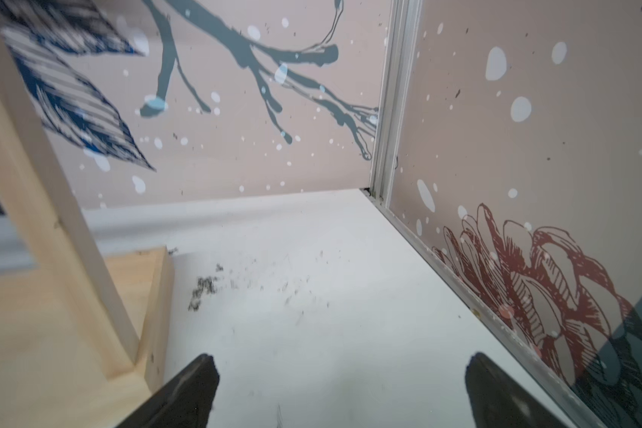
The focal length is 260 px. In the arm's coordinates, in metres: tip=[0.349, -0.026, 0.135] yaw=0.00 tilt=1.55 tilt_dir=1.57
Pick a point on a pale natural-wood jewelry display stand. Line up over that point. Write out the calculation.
Pale natural-wood jewelry display stand: pixel (75, 319)
Going straight down, the gripper lands: below the image
Error right in the image ≈ -0.147 m
Error up in the image ≈ 0.039 m
Image right, in the arm's axes = (cos(yaw), sin(yaw)) = (cos(0.00), sin(0.00)) = (1.000, 0.000)
Image up, in the arm's axes = (-sin(yaw), cos(yaw)) = (0.000, 1.000)
Move = error right × image right + error up × image up = -0.147 × (1.000, 0.000) + 0.039 × (0.000, 1.000) = (-0.147, 0.039) m
New position = tip + move = (0.349, -0.026) + (-0.147, 0.039) = (0.202, 0.013) m
Distance to move = √((-0.147)² + 0.039²) = 0.152 m
Lined up already (within 0.02 m)? 0.152 ≥ 0.02, so no
